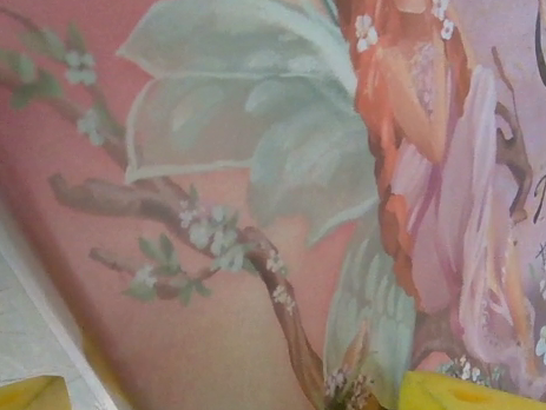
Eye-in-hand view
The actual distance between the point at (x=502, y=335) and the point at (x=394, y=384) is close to 44 millimetres.
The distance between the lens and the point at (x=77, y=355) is 132 millimetres.
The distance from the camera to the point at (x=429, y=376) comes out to 88 millimetres.
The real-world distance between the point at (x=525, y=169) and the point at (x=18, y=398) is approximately 122 millimetres.
